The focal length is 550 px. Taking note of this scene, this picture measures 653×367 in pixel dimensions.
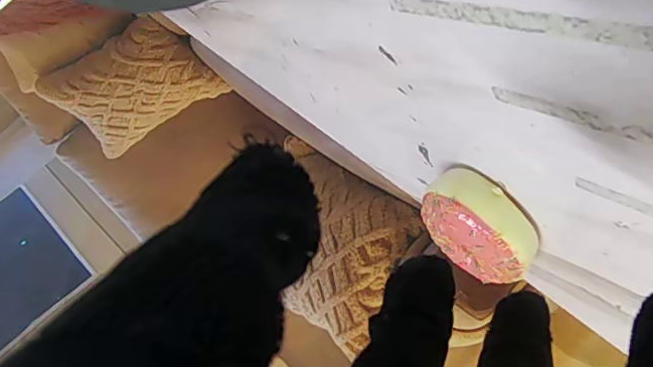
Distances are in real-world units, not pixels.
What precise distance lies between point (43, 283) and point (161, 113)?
249 millimetres

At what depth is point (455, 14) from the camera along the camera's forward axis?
210 millimetres

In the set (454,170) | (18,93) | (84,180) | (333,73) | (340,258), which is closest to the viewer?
(454,170)

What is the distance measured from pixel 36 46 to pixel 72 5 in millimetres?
78

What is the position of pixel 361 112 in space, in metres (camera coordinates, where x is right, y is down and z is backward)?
(0.027, -0.050, -0.395)

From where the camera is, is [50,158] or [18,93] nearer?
[50,158]

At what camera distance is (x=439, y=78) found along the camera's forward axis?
26.1 centimetres

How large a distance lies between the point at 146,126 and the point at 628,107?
0.700m

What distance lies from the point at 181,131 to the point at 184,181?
85mm

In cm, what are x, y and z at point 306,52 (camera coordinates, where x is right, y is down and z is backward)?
(-1.1, -8.7, -39.0)

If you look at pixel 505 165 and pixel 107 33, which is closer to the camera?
pixel 505 165

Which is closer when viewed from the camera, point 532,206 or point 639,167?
point 639,167

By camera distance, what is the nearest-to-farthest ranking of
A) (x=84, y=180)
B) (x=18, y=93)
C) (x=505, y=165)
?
1. (x=505, y=165)
2. (x=84, y=180)
3. (x=18, y=93)

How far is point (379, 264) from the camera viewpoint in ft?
1.835

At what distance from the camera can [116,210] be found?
0.719 m

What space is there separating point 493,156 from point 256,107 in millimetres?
495

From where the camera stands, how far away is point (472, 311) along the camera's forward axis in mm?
502

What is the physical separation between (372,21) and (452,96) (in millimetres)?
52

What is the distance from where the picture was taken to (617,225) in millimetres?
231

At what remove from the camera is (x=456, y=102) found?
0.264 meters

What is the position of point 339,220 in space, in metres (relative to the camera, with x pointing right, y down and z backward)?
(0.017, 0.040, -0.606)

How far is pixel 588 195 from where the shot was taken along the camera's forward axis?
231 millimetres

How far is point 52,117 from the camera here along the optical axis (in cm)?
85.3
